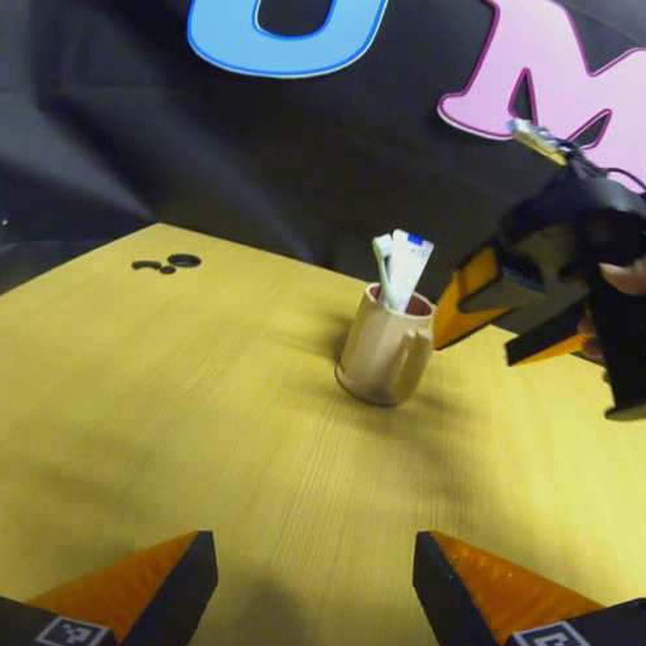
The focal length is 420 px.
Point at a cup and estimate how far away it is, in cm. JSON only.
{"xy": [391, 337], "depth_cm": 40.6}
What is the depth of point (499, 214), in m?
0.570
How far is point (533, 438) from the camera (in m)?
0.431
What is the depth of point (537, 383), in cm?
55.1
